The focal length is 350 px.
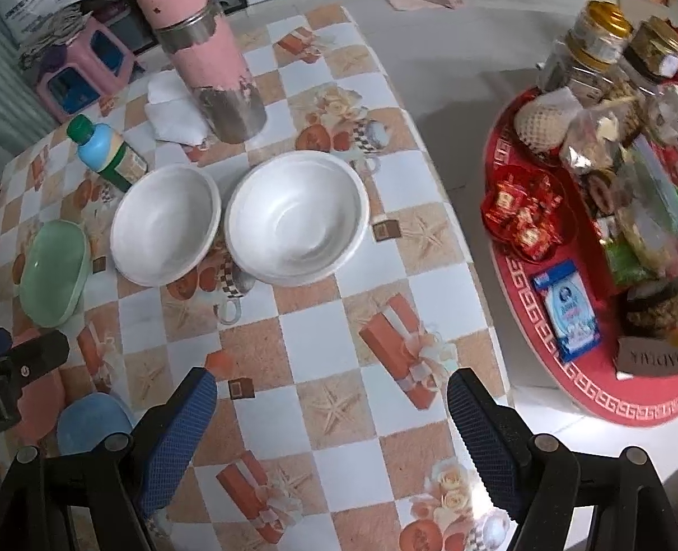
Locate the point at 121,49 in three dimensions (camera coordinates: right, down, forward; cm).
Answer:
(-93.2, -98.2, 103.0)

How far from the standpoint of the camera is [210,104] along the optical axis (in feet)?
0.995

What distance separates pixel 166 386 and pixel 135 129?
357 mm

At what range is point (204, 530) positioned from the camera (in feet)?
0.862

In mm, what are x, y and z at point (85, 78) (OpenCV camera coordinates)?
(-956, -755, 888)

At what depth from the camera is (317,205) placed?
1.087ft

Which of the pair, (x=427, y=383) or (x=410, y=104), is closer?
(x=427, y=383)

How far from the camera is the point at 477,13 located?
3.704 ft

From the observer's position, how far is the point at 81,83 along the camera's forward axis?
1.048 m

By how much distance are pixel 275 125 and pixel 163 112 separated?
14.9cm

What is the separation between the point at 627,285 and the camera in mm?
413

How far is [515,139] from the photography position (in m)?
0.547

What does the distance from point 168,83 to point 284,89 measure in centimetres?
16.5

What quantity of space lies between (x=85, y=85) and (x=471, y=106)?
5.276 feet

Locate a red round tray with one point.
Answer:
(625, 400)

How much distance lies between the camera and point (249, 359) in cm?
30.7

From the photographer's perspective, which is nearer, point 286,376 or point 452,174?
point 286,376

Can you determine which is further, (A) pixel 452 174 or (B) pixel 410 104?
(B) pixel 410 104
